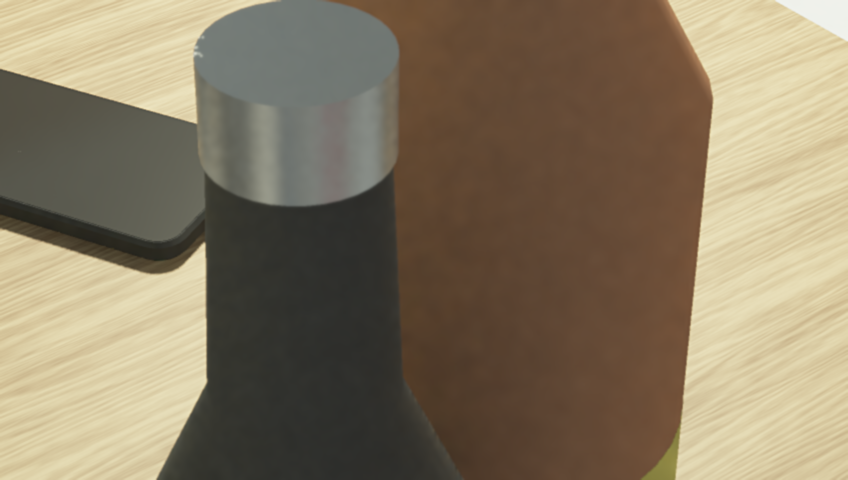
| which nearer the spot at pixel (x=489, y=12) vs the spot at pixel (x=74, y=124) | The spot at pixel (x=489, y=12). |
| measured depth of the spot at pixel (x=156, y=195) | 0.810 m. |
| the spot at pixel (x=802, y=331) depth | 0.764 m. |
